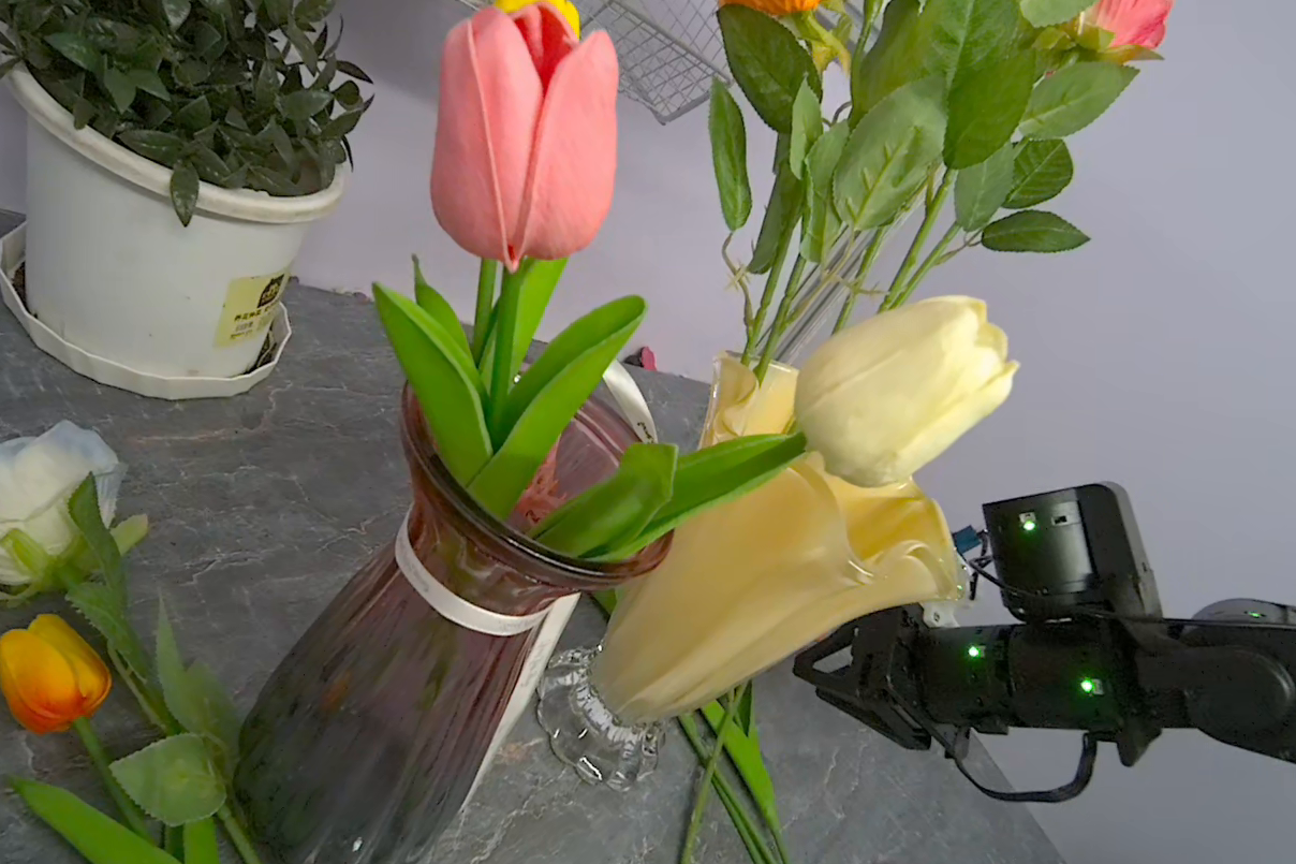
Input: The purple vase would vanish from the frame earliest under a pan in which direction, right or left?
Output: Right.
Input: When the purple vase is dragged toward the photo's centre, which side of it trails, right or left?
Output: Left.
